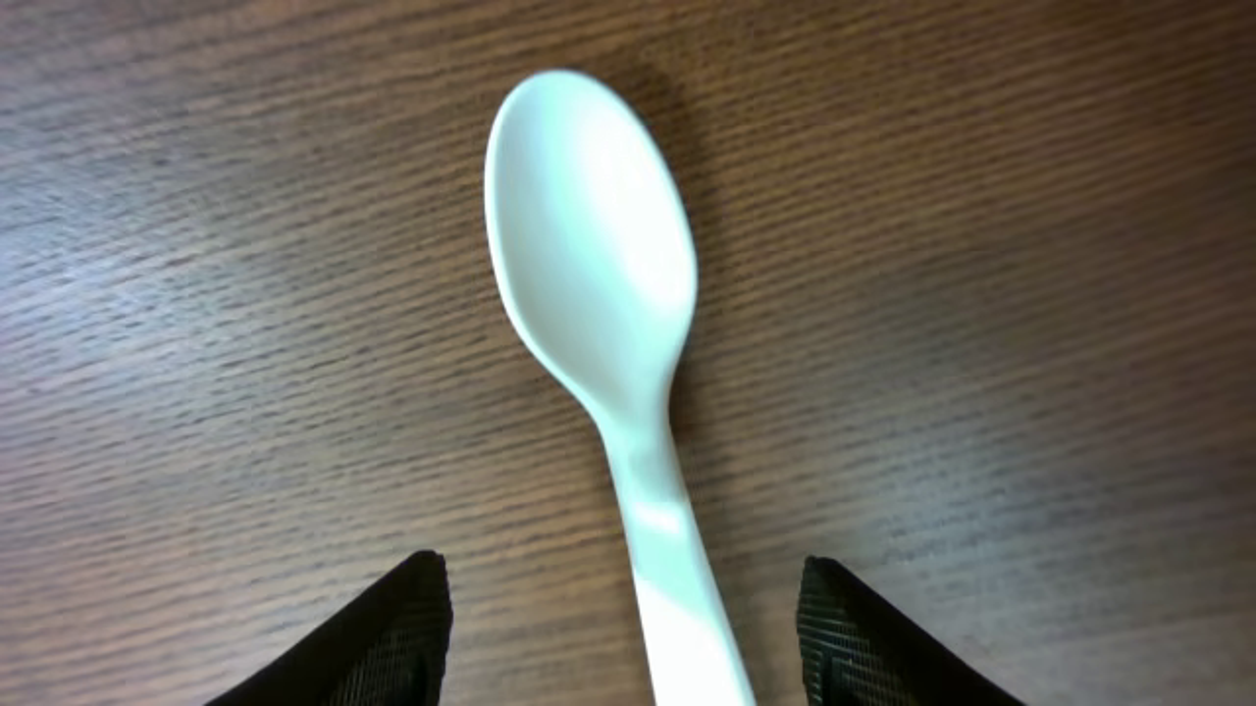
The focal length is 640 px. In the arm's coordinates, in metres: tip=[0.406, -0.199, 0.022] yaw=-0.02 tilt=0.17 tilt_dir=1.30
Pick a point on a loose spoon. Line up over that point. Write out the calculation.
Loose spoon: pixel (597, 234)
Spot straight below the gripper: (617, 515)
Gap right in the picture: about -0.003 m
Gap up in the picture: about 0.050 m
Picture right, in the arm's axes = (cos(yaw), sin(yaw)) = (cos(-0.02), sin(-0.02)) = (1.000, -0.020)
Picture up, in the arm's axes = (-sin(yaw), cos(yaw)) = (0.020, 1.000)
Move = gap right * picture right + gap up * picture up = -0.003 * (1.000, -0.020) + 0.050 * (0.020, 1.000) = (-0.002, 0.050) m
Target = tip + move = (0.406, -0.199) + (-0.002, 0.050) = (0.404, -0.149) m
Distance to move = sqrt((-0.002)^2 + 0.050^2) = 0.050 m
Already lined up (within 0.02 m)? 0.050 >= 0.02, so no
